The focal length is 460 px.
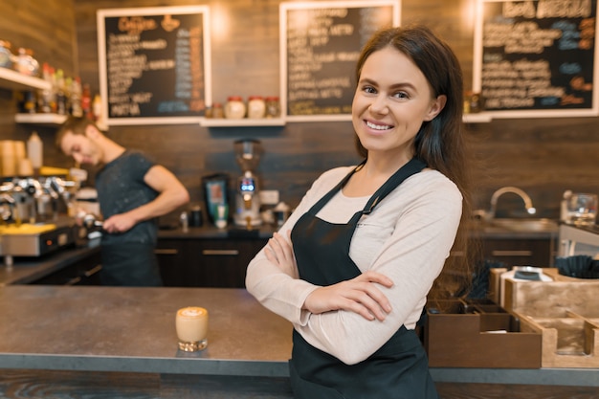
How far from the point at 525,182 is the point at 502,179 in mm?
185

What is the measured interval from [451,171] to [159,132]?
324 cm

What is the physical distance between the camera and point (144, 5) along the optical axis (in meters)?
3.80

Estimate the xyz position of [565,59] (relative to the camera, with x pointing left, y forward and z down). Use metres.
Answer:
(-2.05, 3.55, -1.07)

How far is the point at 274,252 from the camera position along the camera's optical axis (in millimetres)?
1206

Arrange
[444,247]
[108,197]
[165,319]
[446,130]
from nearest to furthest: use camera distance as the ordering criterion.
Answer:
[444,247], [446,130], [165,319], [108,197]

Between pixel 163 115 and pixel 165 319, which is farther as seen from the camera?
pixel 163 115

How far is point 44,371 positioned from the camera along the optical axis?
133 cm

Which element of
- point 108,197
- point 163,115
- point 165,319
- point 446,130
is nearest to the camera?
point 446,130

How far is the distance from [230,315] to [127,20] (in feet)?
10.4

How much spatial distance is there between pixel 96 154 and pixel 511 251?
9.13ft

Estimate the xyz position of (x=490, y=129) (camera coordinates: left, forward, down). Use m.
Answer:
(-1.54, 3.73, -0.56)

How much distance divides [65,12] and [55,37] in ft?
1.03

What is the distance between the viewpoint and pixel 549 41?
3549 millimetres

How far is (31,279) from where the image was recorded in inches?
86.6

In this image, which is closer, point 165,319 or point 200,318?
point 200,318

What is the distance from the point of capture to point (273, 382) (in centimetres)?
128

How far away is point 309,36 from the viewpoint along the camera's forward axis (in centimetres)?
367

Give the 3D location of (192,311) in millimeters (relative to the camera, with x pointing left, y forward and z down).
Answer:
(286, 1242, 300)

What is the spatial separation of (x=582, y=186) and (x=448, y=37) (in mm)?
1599

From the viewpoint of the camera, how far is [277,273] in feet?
3.64

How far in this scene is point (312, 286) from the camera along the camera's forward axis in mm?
1002

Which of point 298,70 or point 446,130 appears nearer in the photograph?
point 446,130
